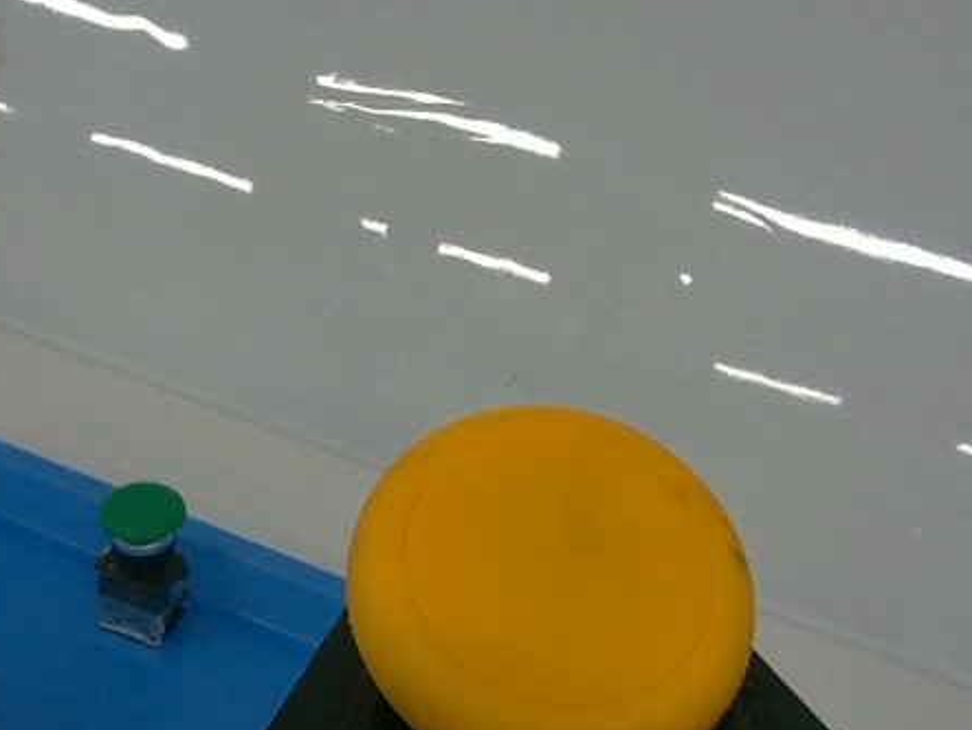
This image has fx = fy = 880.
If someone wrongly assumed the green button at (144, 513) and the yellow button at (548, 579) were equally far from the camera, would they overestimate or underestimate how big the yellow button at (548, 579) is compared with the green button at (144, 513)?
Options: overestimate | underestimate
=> overestimate
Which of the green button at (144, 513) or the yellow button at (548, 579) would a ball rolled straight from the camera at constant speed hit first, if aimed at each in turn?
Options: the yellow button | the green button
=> the yellow button
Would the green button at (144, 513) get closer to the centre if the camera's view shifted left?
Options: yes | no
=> yes
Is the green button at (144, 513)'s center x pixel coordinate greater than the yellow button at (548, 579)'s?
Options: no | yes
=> no
